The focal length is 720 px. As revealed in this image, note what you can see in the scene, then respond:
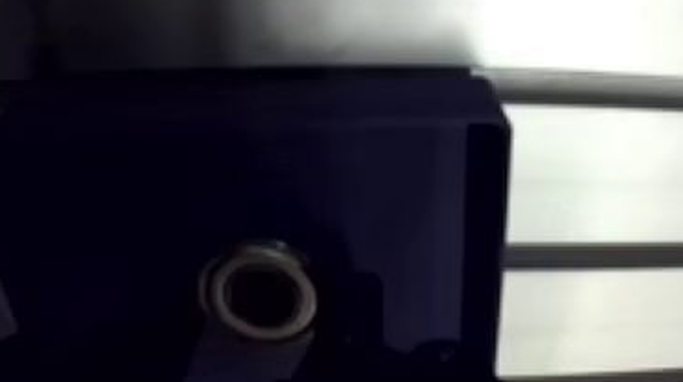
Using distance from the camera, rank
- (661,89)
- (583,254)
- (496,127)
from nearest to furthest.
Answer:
(496,127) < (661,89) < (583,254)

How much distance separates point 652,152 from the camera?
0.177 m

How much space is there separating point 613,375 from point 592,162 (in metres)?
0.082

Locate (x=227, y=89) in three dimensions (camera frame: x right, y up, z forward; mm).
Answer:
(-27, 24, 168)

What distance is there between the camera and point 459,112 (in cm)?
14.7

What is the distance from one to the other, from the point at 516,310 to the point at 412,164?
0.060m

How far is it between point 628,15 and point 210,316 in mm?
129

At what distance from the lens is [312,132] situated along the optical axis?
0.171 meters

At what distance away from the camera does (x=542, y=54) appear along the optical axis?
0.544 ft

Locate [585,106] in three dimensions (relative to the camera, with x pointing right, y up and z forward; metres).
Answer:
(0.062, 0.022, 0.173)

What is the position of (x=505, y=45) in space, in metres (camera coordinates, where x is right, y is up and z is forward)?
(0.039, 0.035, 0.165)

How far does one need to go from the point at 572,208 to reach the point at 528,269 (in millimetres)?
23

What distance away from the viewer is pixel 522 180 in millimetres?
183

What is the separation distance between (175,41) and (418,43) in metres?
0.059

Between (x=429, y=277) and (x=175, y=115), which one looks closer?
(x=175, y=115)

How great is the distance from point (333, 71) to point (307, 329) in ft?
0.215

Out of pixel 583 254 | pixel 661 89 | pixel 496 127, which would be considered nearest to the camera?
pixel 496 127

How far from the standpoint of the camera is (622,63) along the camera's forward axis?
16.6 cm

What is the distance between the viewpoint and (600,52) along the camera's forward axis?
0.541 feet

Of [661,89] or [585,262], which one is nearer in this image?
[661,89]

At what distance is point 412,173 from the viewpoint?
0.175 m

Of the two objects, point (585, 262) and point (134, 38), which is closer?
point (134, 38)

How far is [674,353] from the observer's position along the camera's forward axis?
0.685 ft
